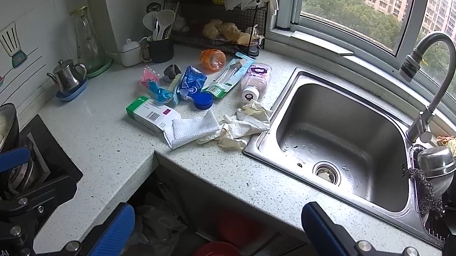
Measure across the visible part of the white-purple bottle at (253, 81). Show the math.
True size ≈ 6.6 cm
Opposite edges: (241, 80), (269, 84)
Size in the image = √((269 − 241)² + (84 − 80)²) = 28 px
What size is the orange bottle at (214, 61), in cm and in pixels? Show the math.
True size ≈ 7.6 cm
Opposite edges: (199, 61), (226, 61)
Size in the image = 226 − 199 = 27 px
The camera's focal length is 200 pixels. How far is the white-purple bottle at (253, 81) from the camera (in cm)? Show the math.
Depth = focal length × true size / size in the image = 200 × 6.6 / 28 = 47.1 cm
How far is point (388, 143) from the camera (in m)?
0.463
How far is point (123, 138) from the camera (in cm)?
39.5
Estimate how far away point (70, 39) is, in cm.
48.0
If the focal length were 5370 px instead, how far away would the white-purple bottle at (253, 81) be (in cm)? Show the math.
Depth = focal length × true size / size in the image = 5370 × 6.6 / 28 = 1265.8 cm
